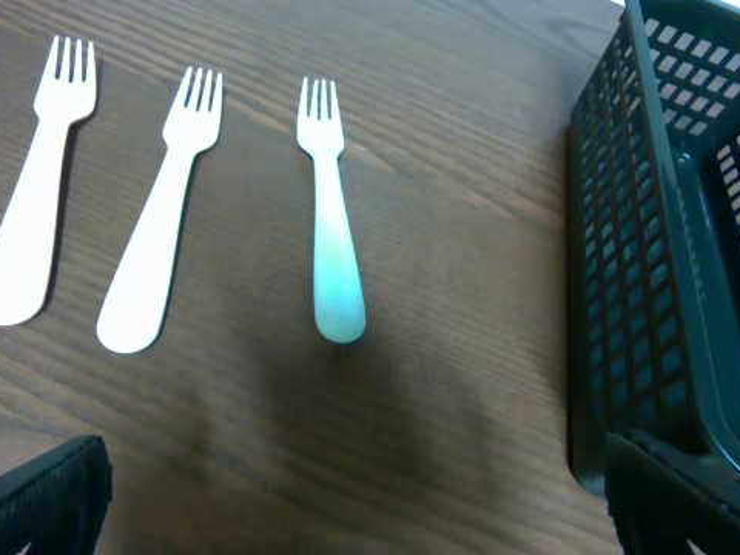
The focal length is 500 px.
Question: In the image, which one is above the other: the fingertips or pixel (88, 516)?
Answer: The fingertips appear above pixel (88, 516) in the image.

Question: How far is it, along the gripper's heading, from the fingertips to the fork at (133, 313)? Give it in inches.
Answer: The axial distance from the jaws to the fork at (133, 313) is 4.0 in.

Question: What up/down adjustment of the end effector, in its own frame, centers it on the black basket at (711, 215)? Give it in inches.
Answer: In the end effector's frame, the vertical correction needed to align with the black basket at (711, 215) is 1.3 in down.

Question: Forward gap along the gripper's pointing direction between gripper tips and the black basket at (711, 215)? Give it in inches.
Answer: In the pointing direction, the distance still to close between the jaws and the black basket at (711, 215) is 9.3 in.

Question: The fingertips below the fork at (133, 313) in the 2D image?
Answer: Yes.

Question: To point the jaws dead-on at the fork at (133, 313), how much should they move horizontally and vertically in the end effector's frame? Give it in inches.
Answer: The in-plane displacement from the gripper axis to the fork at (133, 313) amounts to 3.6 in left and 1.1 in down.

